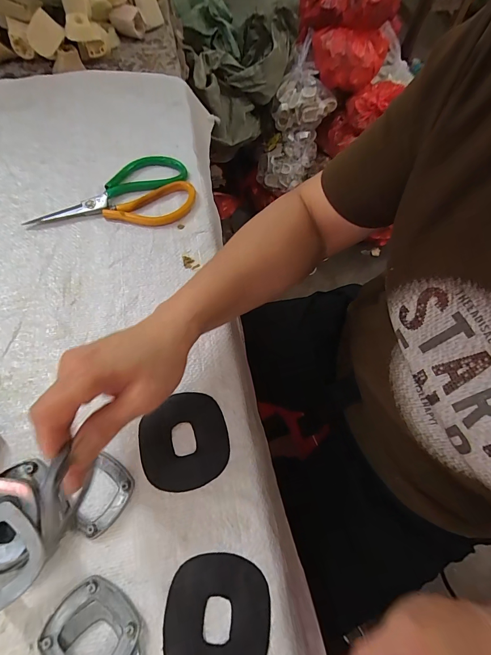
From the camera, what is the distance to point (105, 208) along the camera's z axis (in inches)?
15.51

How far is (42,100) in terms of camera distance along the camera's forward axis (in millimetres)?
462

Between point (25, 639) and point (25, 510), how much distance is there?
3.49 inches

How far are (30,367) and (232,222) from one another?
42.83 inches

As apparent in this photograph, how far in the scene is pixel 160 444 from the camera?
0.980 feet

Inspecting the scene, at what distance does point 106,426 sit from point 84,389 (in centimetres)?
3.0

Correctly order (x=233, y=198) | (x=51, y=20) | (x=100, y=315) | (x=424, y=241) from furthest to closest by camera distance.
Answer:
1. (x=233, y=198)
2. (x=51, y=20)
3. (x=100, y=315)
4. (x=424, y=241)

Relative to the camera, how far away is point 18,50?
1.605 ft

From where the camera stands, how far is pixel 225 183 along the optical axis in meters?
1.280

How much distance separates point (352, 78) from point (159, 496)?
1246 mm

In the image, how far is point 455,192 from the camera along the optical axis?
22.0 centimetres

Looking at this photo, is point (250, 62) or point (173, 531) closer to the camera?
point (173, 531)

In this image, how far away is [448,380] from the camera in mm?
246

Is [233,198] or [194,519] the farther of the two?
[233,198]

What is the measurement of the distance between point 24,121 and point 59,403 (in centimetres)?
46.1

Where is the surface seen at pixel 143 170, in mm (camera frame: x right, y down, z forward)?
(-129, -198, 424)

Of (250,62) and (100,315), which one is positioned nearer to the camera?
(100,315)

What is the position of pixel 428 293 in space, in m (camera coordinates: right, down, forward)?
(0.137, -0.026, 0.251)

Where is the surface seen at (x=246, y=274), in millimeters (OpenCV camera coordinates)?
(1, -44, 280)

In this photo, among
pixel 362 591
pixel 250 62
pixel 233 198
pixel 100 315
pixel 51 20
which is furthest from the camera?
pixel 233 198

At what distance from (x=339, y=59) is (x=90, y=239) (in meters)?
1.027

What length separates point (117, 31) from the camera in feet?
1.757

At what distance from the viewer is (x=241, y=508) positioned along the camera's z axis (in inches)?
11.21
